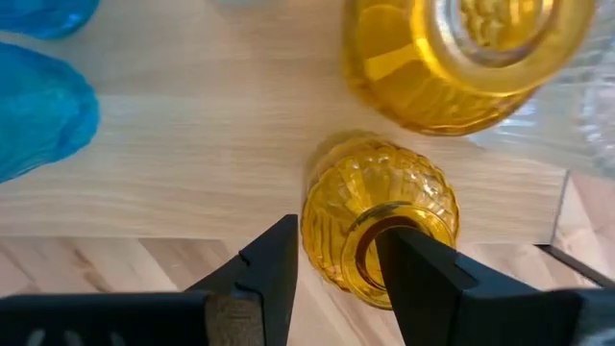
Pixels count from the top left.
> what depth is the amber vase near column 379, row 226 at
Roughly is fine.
About 10 centimeters
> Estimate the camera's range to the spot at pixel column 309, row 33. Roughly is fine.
About 17 centimeters
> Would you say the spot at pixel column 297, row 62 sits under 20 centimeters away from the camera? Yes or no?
Yes
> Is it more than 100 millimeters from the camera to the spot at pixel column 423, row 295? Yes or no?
No
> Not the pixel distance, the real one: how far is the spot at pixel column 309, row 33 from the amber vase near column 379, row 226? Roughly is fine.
About 12 centimeters
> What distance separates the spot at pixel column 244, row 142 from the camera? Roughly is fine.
About 18 centimeters
